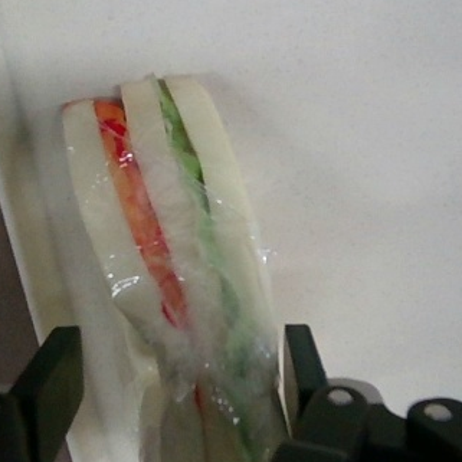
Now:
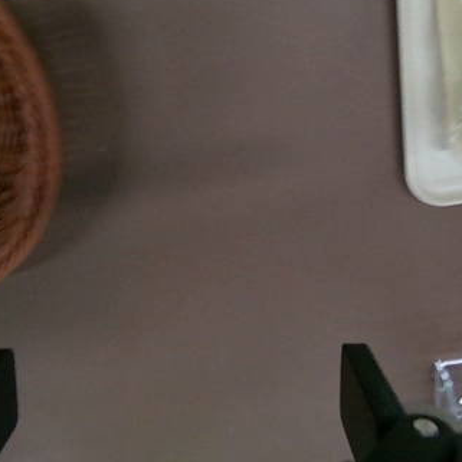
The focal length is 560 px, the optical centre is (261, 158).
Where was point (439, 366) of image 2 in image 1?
out of view
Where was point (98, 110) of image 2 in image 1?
out of view
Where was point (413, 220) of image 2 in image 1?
out of view
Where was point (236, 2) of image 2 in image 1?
out of view
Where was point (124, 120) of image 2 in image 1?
out of view
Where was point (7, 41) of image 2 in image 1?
out of view
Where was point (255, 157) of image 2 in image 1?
out of view
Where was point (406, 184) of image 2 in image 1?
out of view
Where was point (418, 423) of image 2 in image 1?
on the gripper
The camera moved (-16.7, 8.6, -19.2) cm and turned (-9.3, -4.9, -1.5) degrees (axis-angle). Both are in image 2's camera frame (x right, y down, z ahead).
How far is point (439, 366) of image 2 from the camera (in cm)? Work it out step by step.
Same point in image 1: out of view, so can't triangulate
Estimated depth ≈ 52.8 cm
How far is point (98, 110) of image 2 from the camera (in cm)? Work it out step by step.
Same point in image 1: out of view, so can't triangulate
Estimated depth ≈ 41.5 cm
